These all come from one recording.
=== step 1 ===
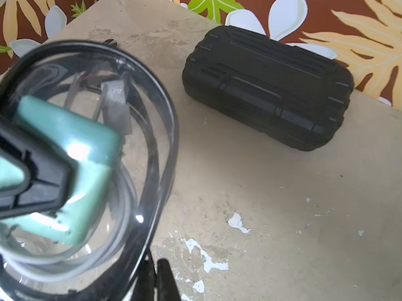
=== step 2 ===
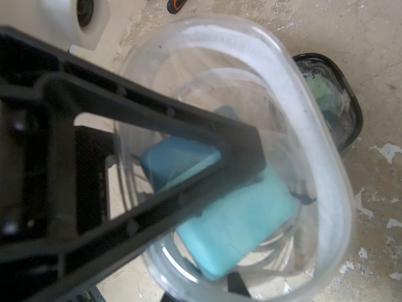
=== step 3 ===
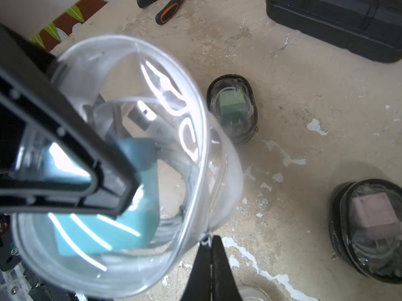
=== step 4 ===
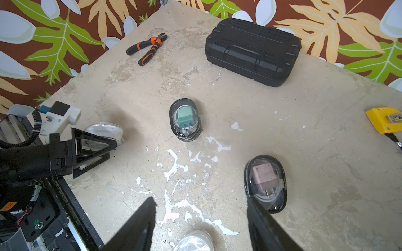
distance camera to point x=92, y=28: 522 millimeters.
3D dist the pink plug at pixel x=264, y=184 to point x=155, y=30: 630 millimeters.
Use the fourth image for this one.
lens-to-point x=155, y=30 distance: 567 millimeters.
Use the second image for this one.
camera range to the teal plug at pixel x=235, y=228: 73 millimeters.
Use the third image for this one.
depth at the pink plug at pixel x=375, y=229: 182 millimeters.
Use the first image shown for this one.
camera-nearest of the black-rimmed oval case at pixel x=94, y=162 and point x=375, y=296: The black-rimmed oval case at pixel x=94, y=162.
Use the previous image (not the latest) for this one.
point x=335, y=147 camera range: 243 millimeters.
